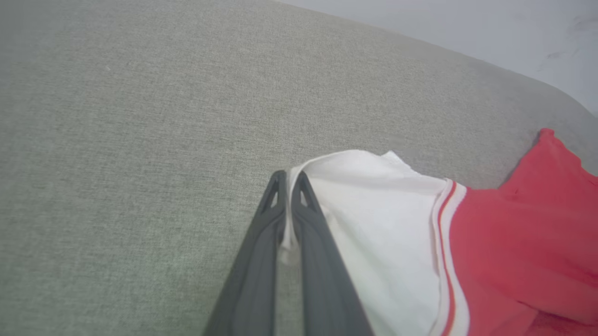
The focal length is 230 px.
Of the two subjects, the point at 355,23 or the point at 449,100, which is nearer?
the point at 449,100

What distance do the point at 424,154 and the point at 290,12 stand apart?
0.916 feet

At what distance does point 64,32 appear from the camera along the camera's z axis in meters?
0.210

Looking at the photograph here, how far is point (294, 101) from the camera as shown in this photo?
21.6 cm

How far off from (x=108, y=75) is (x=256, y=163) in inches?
5.92

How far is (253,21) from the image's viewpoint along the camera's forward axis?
289 mm

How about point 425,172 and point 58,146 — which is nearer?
point 58,146

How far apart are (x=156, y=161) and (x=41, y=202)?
0.069 m

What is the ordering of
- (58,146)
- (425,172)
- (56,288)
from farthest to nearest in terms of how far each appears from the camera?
(425,172)
(58,146)
(56,288)

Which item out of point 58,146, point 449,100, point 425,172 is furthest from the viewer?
point 449,100

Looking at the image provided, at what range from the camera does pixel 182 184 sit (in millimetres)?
154

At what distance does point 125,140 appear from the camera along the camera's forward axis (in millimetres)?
161

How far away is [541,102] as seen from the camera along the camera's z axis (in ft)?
1.233

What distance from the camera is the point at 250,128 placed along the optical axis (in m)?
0.189

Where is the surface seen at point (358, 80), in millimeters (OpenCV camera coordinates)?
(70, -92, 260)

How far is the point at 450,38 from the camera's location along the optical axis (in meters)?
0.589

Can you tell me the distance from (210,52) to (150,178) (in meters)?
0.147

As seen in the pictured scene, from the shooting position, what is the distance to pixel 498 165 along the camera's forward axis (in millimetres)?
237

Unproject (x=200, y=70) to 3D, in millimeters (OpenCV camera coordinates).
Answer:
(-90, -85, 213)

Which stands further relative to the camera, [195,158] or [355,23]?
[355,23]

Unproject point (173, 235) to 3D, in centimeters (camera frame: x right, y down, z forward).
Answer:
(-7.6, 4.6, 13.9)

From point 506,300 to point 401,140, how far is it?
0.147 metres

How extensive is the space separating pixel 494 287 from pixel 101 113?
322 mm
